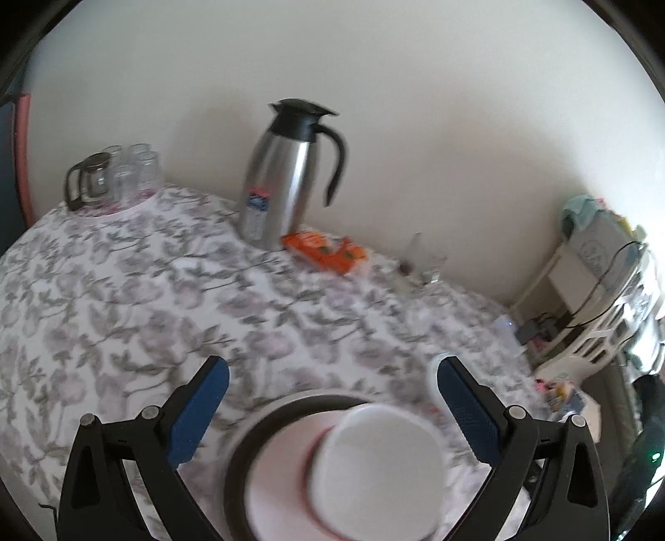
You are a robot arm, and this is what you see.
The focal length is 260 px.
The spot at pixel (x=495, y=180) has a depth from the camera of 47 cm.
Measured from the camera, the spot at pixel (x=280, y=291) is 40 cm away.
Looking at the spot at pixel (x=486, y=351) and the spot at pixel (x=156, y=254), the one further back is the spot at pixel (x=486, y=351).
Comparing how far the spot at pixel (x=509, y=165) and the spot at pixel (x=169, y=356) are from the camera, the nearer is the spot at pixel (x=169, y=356).
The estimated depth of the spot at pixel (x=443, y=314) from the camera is 51 cm.
